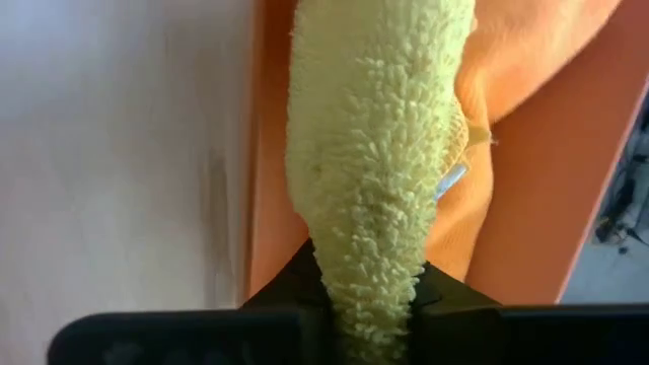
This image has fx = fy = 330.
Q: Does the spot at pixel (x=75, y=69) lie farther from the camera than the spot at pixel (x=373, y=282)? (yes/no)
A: yes
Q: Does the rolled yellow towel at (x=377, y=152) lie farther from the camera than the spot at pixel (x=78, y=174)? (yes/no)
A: no
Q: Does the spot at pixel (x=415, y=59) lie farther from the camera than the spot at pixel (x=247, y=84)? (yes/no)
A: no
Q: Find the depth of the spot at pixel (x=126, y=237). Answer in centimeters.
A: 14.1 centimetres
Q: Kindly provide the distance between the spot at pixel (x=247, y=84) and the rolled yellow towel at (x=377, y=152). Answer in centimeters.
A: 9.4 centimetres
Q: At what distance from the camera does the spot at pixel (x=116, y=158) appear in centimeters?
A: 12.9 centimetres
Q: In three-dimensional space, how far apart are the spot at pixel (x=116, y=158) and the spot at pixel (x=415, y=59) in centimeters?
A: 11.9 centimetres
